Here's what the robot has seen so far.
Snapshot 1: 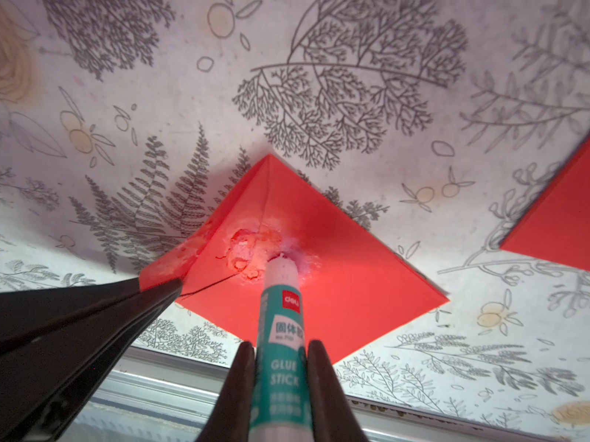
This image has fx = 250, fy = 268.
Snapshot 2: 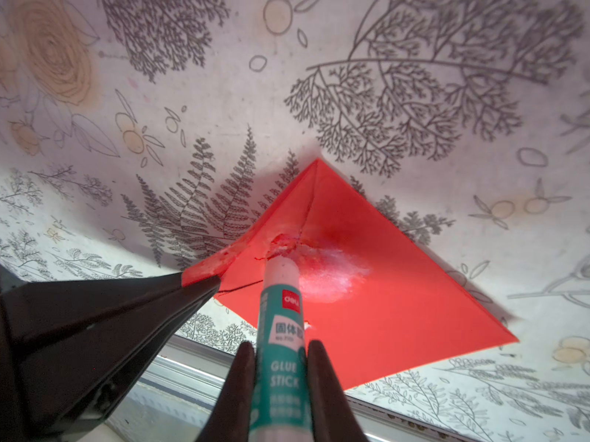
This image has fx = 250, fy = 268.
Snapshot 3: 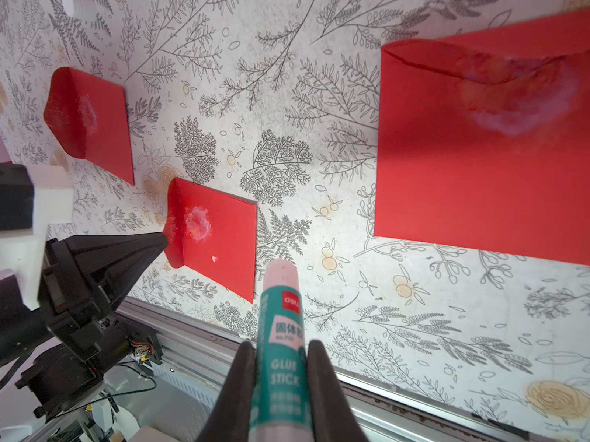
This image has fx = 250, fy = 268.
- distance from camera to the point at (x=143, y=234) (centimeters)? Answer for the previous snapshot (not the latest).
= 14.6
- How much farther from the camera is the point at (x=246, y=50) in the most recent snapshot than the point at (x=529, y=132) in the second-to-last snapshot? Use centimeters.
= 10.1
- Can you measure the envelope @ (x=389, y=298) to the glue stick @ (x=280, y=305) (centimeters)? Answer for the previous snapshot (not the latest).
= 6.4
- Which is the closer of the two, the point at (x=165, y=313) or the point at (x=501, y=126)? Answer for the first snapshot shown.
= point at (x=501, y=126)
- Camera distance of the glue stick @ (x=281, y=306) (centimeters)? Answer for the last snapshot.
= 8.8
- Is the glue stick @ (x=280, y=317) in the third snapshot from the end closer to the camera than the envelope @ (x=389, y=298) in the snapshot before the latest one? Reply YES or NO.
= YES
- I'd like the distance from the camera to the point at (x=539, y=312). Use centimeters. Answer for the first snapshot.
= 13.5
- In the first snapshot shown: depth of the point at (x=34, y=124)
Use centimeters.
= 9.3
